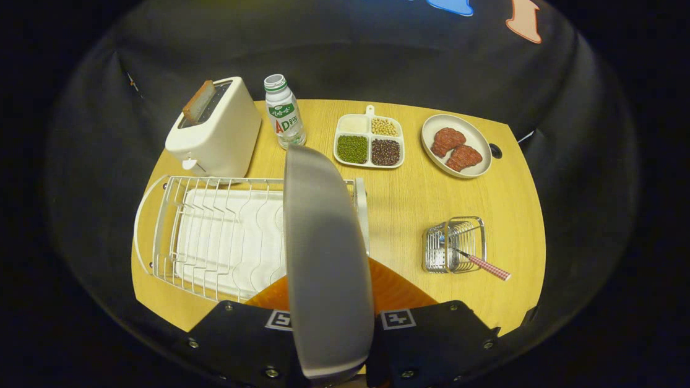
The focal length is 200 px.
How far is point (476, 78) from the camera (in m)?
0.495
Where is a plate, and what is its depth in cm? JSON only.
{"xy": [442, 120], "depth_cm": 50.6}
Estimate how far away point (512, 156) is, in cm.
47.9
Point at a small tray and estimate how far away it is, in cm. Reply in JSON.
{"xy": [368, 116], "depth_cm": 50.4}
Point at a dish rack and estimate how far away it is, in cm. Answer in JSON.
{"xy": [217, 249], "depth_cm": 31.3}
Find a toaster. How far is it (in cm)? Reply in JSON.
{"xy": [211, 139], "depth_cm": 27.2}
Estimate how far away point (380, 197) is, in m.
0.409
